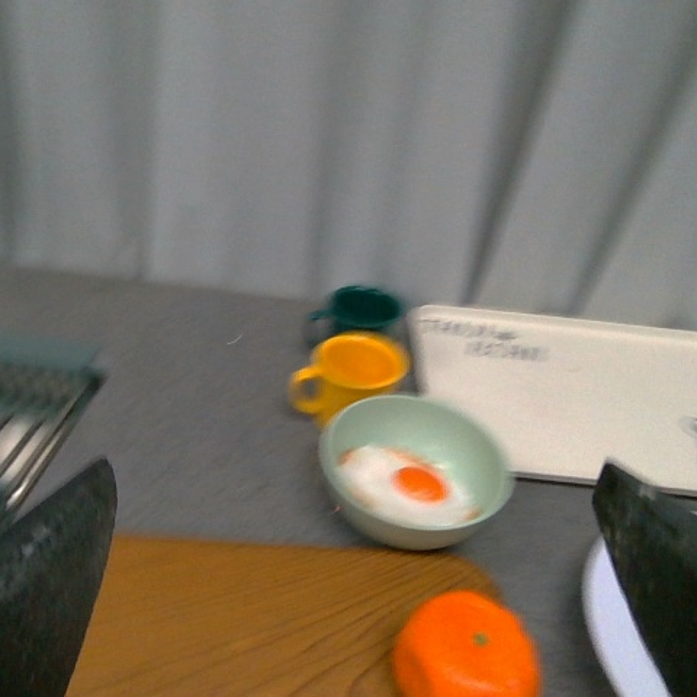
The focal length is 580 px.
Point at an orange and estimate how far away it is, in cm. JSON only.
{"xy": [463, 645], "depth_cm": 29.1}
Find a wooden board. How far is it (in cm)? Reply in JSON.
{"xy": [196, 617], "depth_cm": 35.1}
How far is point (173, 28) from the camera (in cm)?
56.5
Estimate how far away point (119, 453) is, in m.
0.48
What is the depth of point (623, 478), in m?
0.09
